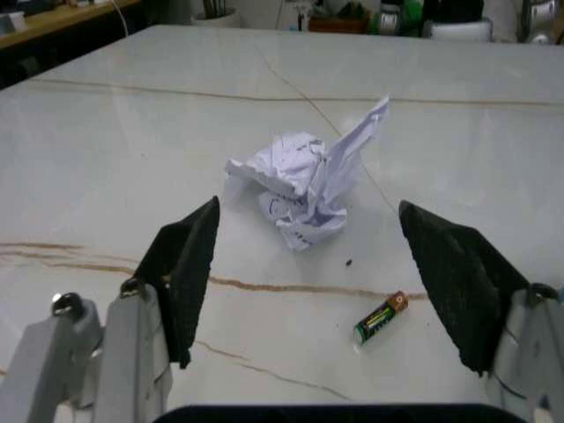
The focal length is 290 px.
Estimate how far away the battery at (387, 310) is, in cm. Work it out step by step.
Real size: about 4.5 cm
Edges: (360, 334), (405, 295)
Apparent size = sqrt((405 - 360)^2 + (334 - 295)^2) = 60 px
Depth = focal length * real size / apparent size = 290 * 4.5 / 60 = 21.8 cm
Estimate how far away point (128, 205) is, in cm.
32.9
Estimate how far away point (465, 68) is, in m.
0.478
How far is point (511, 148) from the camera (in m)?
0.322
